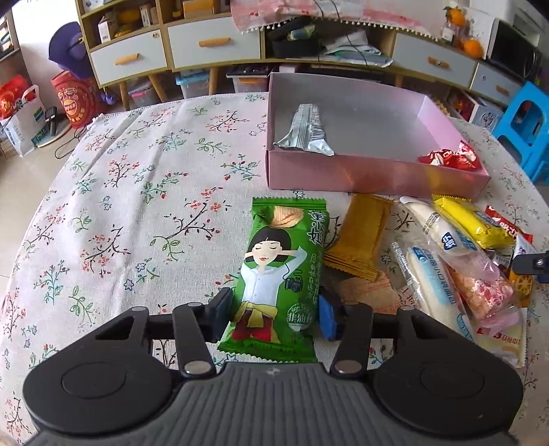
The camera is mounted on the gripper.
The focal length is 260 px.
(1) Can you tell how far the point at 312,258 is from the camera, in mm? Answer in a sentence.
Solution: Seen from the camera, the point at 312,258 lies at a depth of 134 millimetres.
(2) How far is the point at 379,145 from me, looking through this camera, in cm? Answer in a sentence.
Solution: The point at 379,145 appears at a camera distance of 28.5 centimetres.
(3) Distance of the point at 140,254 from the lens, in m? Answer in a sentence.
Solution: Measured from the camera, the point at 140,254 is 0.196 metres away.
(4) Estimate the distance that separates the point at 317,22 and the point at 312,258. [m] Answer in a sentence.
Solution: A straight line from the point at 317,22 to the point at 312,258 would be 1.059 metres long.
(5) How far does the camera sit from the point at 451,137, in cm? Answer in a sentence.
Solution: The point at 451,137 lies at roughly 26.4 centimetres from the camera.
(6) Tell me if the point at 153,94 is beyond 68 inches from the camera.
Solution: no
